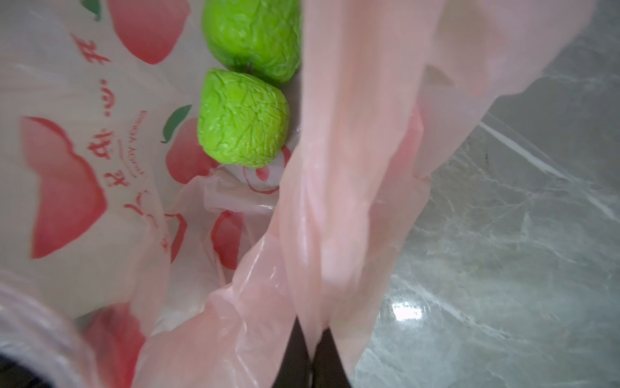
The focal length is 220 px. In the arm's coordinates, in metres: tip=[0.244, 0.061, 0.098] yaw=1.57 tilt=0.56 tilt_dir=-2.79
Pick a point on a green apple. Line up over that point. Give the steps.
Green apple: pixel (244, 107)
Going straight down, the gripper lands at: (332, 264)
Error right in the image ≈ -0.051 m
Error up in the image ≈ 0.105 m
Image right, in the arm's axes = (cos(yaw), sin(yaw)) = (cos(1.57), sin(1.57)) = (0.001, 1.000)
Image up, in the arm's axes = (-sin(yaw), cos(yaw)) = (-1.000, 0.001)
Move = error right × image right + error up × image up = -0.051 × (0.001, 1.000) + 0.105 × (-1.000, 0.001) = (-0.105, -0.051) m
Target = tip + move = (0.244, 0.061) + (-0.105, -0.051) = (0.139, 0.010) m
Distance to move = √((-0.105)² + (-0.051)²) = 0.117 m
Lined up before the move (within 0.02 m)? 0.117 ≥ 0.02, so no
